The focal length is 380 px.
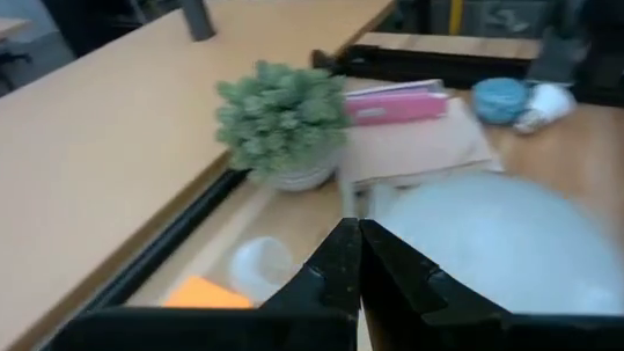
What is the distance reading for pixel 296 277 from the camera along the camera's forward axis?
69 mm

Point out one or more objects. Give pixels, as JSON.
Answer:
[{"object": "bulb", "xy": [499, 246]}]

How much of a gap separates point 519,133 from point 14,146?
0.831 m

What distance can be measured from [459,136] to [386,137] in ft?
0.284

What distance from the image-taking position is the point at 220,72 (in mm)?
768

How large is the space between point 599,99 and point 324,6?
70.1cm

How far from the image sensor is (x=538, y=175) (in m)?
0.392

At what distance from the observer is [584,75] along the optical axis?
45.5cm

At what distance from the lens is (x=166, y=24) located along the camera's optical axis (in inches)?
43.66

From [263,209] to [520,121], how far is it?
0.318m

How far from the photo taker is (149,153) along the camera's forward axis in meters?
0.576

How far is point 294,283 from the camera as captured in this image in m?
0.067

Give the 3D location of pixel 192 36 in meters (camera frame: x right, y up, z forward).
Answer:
(-0.302, 0.352, 0.941)

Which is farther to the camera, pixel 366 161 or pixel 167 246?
pixel 366 161

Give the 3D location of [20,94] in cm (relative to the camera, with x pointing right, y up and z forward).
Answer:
(-70.1, 19.5, 88.9)

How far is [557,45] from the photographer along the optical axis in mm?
532

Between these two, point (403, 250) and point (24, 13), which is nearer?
point (403, 250)

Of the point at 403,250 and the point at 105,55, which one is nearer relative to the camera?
the point at 403,250
